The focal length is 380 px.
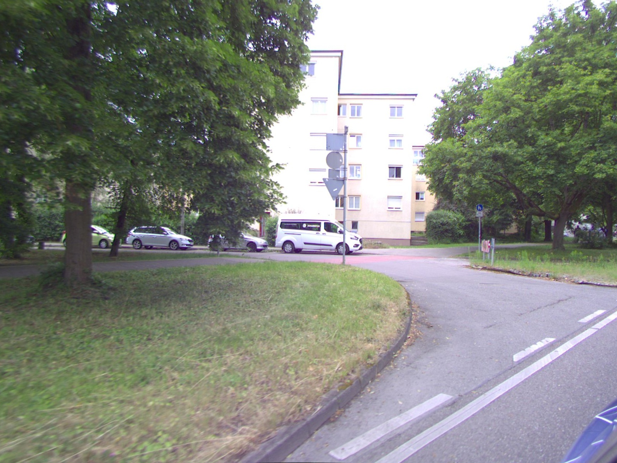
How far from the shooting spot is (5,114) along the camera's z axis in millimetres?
4452

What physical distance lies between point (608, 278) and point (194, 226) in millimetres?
11562

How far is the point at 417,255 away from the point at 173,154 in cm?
1825

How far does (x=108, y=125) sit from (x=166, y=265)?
22.7ft

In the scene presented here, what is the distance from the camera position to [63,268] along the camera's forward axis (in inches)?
292

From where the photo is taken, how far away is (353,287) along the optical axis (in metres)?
8.35

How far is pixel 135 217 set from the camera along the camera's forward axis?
1709 centimetres

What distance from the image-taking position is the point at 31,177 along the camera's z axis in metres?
4.60

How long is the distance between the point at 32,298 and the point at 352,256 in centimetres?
1484

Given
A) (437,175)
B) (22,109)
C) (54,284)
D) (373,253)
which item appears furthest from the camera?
(373,253)

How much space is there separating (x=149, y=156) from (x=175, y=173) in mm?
427

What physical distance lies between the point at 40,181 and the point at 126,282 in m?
4.67

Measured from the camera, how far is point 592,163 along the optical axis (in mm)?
17287

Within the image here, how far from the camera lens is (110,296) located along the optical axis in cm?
704

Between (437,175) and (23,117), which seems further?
(437,175)

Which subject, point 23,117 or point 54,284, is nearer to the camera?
point 23,117

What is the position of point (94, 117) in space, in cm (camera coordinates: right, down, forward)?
(-290, -149, 512)

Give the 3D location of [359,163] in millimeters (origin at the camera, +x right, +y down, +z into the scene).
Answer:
(5005, -6366, 37279)

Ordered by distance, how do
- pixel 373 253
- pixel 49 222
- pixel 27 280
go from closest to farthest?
pixel 27 280, pixel 373 253, pixel 49 222

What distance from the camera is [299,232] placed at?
22.7 m

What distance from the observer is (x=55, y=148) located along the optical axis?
450cm

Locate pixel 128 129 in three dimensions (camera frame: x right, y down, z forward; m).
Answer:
(-2.55, -1.39, 5.36)
